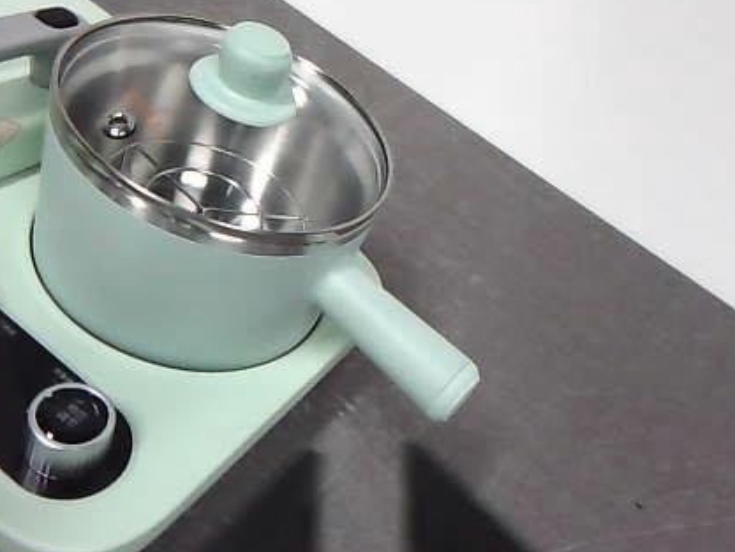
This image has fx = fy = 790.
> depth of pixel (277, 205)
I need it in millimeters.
about 414 mm
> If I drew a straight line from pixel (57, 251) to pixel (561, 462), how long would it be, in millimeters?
about 323 mm
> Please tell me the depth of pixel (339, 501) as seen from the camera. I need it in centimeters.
about 41.6 cm
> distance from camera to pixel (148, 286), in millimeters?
about 331 mm
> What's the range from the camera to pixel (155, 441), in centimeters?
about 33.5 cm
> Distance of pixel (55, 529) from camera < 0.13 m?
no
